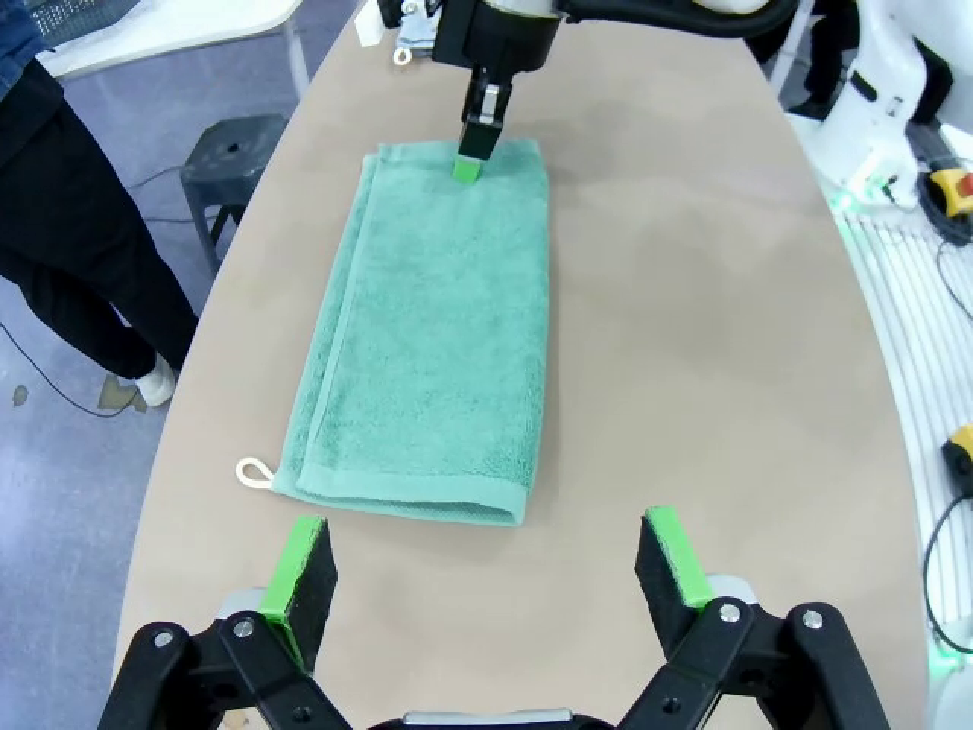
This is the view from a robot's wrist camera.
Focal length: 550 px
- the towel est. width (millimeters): 179
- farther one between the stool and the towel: stool
